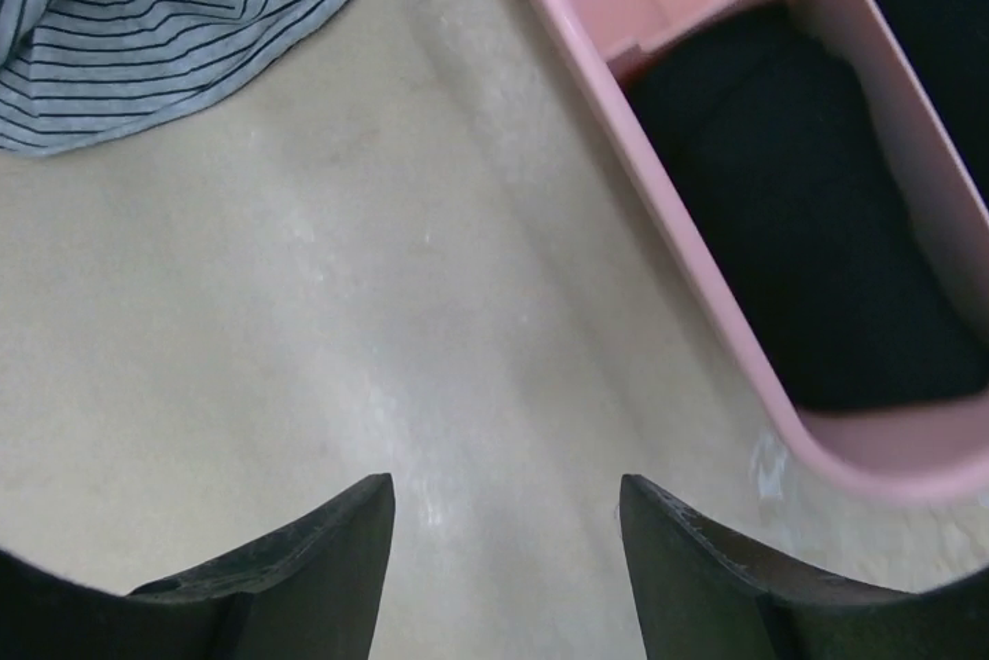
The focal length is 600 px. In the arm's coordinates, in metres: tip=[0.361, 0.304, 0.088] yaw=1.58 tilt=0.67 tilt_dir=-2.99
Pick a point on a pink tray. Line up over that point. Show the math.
Pink tray: at (922, 453)
Spot straight below the gripper: (528, 421)
Gap right in the image ≈ 0.095 m
Gap up in the image ≈ 0.010 m, ignoring height (the point only appears below the landing spot because of the viewpoint)
Image right, in the arm's axes = (cos(yaw), sin(yaw)) = (cos(1.58), sin(1.58)) = (-0.009, 1.000)
Image up, in the arm's axes = (-sin(yaw), cos(yaw)) = (-1.000, -0.009)
Move = gap right × image right + gap up × image up = 0.095 × (-0.009, 1.000) + 0.010 × (-1.000, -0.009) = (-0.011, 0.095) m
Target = tip + move = (0.361, 0.304) + (-0.011, 0.095) = (0.350, 0.399) m
Length of the move = √((-0.011)² + 0.095²) = 0.096 m
Already lined up (within 0.02 m)? 0.096 ≥ 0.02, so no
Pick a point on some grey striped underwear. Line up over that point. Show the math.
Grey striped underwear: at (105, 68)
Spot straight below the gripper: (528, 421)
Gap right in the image ≈ -0.162 m
Gap up in the image ≈ 0.134 m
Image right, in the arm's axes = (cos(yaw), sin(yaw)) = (cos(1.58), sin(1.58)) = (-0.009, 1.000)
Image up, in the arm's axes = (-sin(yaw), cos(yaw)) = (-1.000, -0.009)
Move = gap right × image right + gap up × image up = -0.162 × (-0.009, 1.000) + 0.134 × (-1.000, -0.009) = (-0.133, -0.163) m
Target = tip + move = (0.361, 0.304) + (-0.133, -0.163) = (0.228, 0.141) m
Length of the move = √((-0.133)² + (-0.163)²) = 0.210 m
Already lined up (within 0.02 m)? 0.210 ≥ 0.02, so no
